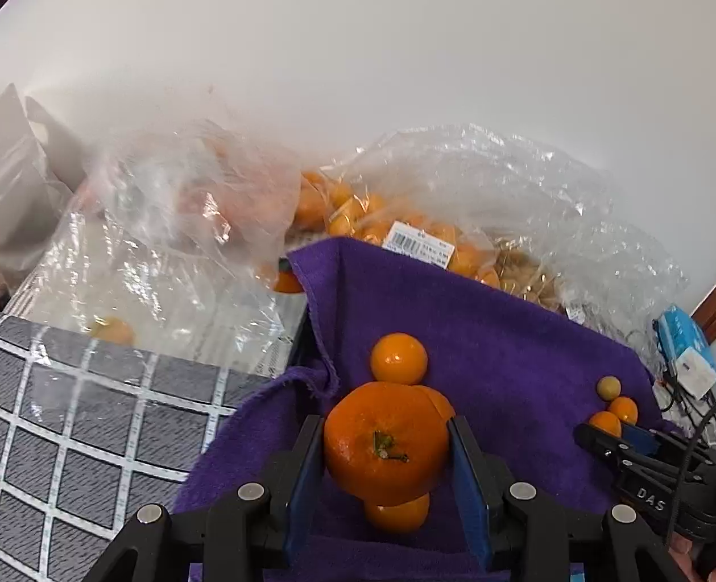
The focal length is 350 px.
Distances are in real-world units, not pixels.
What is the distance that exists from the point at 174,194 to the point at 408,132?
7.68 inches

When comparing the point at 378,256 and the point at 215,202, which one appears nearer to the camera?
the point at 215,202

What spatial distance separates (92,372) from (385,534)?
179 millimetres

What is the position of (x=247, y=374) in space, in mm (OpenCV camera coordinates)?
(-64, 46, 188)

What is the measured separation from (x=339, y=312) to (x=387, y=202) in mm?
128

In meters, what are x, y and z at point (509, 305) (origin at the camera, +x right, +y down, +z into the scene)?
(0.123, 0.010, 0.267)

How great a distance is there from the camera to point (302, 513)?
7.2cm

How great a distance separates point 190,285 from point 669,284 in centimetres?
49.7

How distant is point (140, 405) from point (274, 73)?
31.7 cm

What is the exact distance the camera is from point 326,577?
9.7cm

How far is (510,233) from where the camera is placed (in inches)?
13.12

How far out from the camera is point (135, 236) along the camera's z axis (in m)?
0.192

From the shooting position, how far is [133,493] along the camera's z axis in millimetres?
122

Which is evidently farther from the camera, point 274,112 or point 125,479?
point 274,112

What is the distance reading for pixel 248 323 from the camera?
0.196 metres

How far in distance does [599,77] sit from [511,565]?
437mm

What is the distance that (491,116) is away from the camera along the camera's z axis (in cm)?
31.8

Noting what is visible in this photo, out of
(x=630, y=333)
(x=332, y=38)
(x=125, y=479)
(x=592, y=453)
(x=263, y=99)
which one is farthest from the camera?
(x=630, y=333)

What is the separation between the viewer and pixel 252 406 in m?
0.138

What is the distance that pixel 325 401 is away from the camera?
0.172 metres

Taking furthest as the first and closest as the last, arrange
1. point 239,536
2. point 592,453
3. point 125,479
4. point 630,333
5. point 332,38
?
point 630,333 → point 332,38 → point 592,453 → point 125,479 → point 239,536

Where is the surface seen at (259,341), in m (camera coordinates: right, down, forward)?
(-0.054, 0.027, 0.186)
